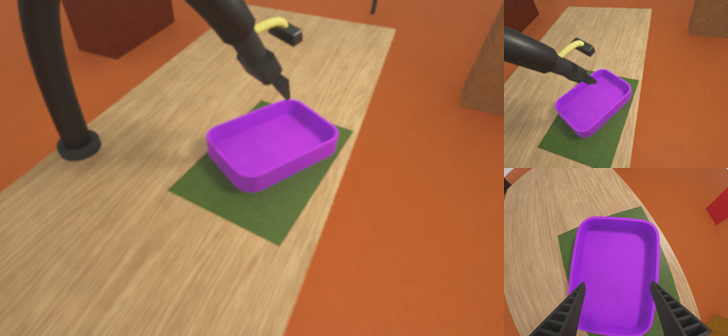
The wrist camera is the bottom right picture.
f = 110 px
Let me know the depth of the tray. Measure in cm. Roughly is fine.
About 25 centimetres
